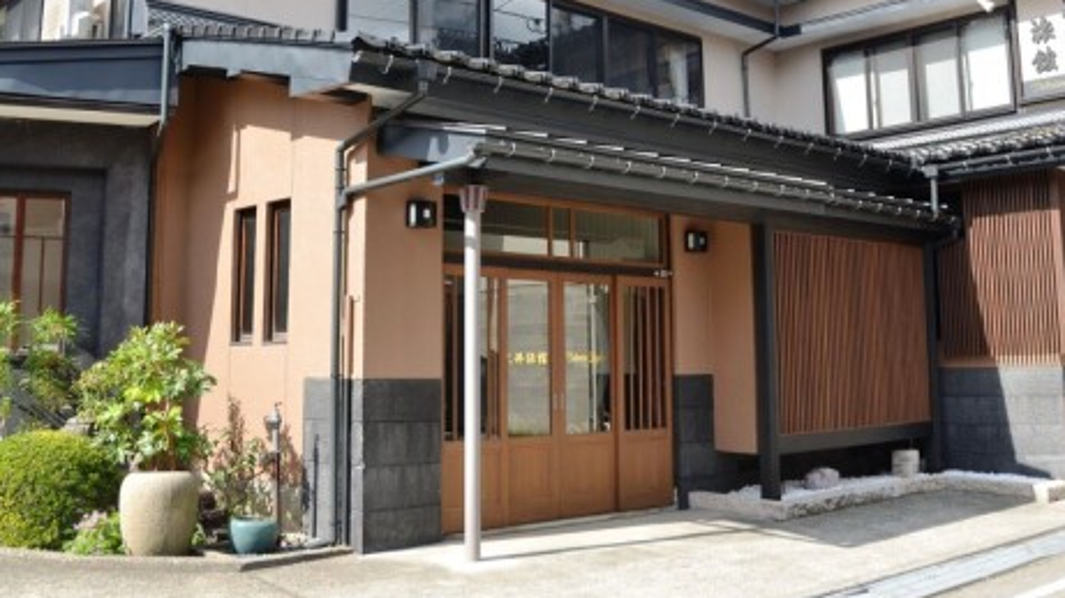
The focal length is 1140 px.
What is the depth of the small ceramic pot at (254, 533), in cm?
850.8
